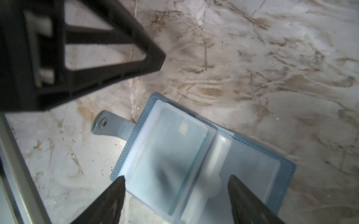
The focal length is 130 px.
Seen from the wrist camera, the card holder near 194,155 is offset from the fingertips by 0.019 meters to the right.
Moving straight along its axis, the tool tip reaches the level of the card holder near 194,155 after 0.033 meters.
